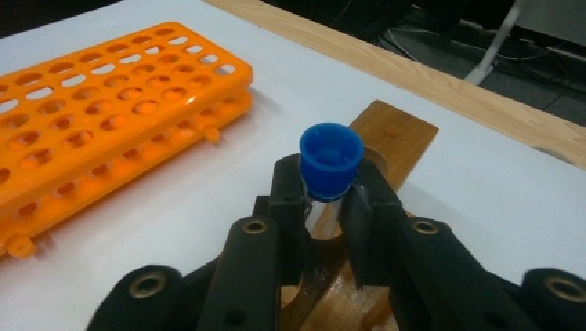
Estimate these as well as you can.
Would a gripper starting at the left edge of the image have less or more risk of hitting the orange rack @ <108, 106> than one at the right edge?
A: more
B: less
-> A
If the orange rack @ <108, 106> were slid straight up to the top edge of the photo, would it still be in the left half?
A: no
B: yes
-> B
